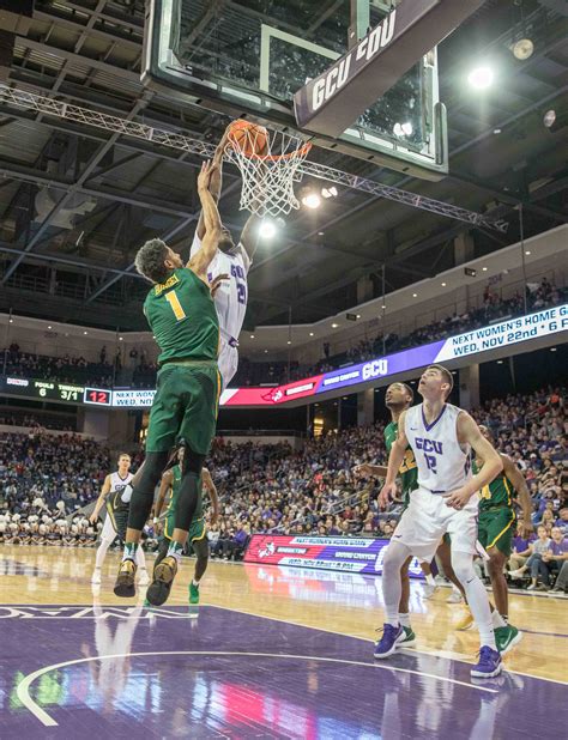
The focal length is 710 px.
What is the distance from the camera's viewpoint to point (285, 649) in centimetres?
512

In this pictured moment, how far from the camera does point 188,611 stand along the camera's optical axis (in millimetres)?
7133

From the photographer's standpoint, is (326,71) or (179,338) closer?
(179,338)

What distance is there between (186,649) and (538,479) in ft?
41.2

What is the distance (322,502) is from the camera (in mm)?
21906

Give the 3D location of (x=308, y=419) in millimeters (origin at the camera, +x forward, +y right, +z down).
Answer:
(34344, 1185, 2399)

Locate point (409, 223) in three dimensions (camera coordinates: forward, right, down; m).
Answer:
(23.47, 4.13, -4.84)

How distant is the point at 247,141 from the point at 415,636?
455cm

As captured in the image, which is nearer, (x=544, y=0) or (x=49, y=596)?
(x=49, y=596)

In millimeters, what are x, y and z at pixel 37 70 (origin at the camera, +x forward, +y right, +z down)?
(15492, -5358, -6532)

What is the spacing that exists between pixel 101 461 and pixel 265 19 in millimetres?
29058

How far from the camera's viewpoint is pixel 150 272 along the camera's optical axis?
13.9 feet

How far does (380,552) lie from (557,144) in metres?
10.7

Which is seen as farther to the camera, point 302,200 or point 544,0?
point 302,200

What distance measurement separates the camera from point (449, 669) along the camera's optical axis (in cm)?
455

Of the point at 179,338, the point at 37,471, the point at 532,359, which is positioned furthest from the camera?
the point at 37,471

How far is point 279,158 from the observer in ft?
28.1

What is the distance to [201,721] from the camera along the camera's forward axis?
3.08 meters

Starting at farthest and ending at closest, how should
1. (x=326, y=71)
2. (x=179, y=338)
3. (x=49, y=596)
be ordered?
(x=49, y=596) > (x=326, y=71) > (x=179, y=338)

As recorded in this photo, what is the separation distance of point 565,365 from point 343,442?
8.99 m

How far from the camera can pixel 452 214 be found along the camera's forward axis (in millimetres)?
19500

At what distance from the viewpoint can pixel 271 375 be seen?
32.1 m

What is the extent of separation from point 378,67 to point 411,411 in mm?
2367
